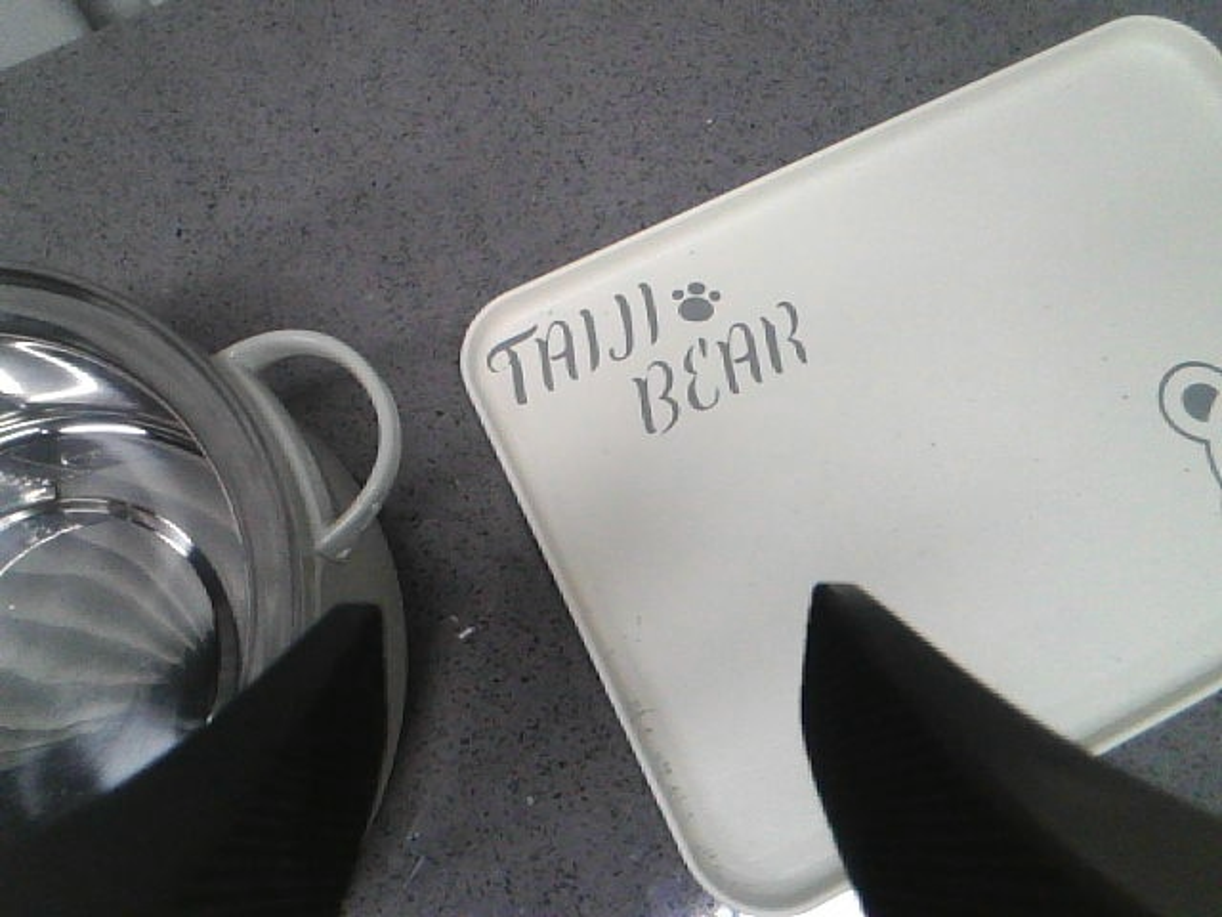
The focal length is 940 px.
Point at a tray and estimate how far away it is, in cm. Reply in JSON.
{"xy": [909, 371], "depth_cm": 39.6}
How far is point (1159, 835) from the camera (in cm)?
6.7
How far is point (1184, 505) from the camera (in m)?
0.372
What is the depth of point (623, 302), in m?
0.413
